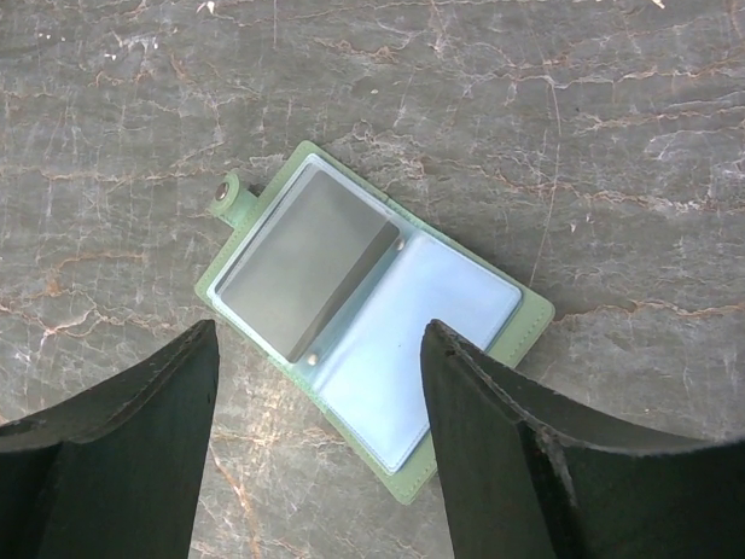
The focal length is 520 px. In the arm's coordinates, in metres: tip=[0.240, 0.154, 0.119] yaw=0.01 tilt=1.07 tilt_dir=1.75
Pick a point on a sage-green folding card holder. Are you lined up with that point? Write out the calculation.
Sage-green folding card holder: pixel (307, 341)
Spot straight below the gripper: (383, 338)
Offset right in the picture ≈ -0.040 m
Offset up in the picture ≈ -0.001 m
Picture right, in the arm's axes = (cos(yaw), sin(yaw)) = (cos(0.01), sin(0.01)) = (1.000, 0.010)
Picture up, in the arm's axes = (-sin(yaw), cos(yaw)) = (-0.010, 1.000)
Move = offset right × picture right + offset up × picture up = -0.040 × (1.000, 0.010) + (-0.001) × (-0.010, 1.000) = (-0.040, -0.001) m
New position = tip + move = (0.240, 0.154) + (-0.040, -0.001) = (0.200, 0.153) m
Length of the move = √((-0.040)² + (-0.001)²) = 0.040 m
Lined up (within 0.02 m)? 0.040 ≥ 0.02, so no
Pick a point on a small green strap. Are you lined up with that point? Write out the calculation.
Small green strap: pixel (232, 203)
Spot straight below the gripper: (383, 338)
Offset right in the picture ≈ -0.080 m
Offset up in the picture ≈ 0.072 m
Picture right, in the arm's axes = (cos(yaw), sin(yaw)) = (cos(0.01), sin(0.01)) = (1.000, 0.010)
Picture up, in the arm's axes = (-sin(yaw), cos(yaw)) = (-0.010, 1.000)
Move = offset right × picture right + offset up × picture up = -0.080 × (1.000, 0.010) + 0.072 × (-0.010, 1.000) = (-0.081, 0.071) m
New position = tip + move = (0.240, 0.154) + (-0.081, 0.071) = (0.159, 0.225) m
Length of the move = √((-0.081)² + 0.071²) = 0.108 m
Lined up (within 0.02 m)? 0.108 ≥ 0.02, so no
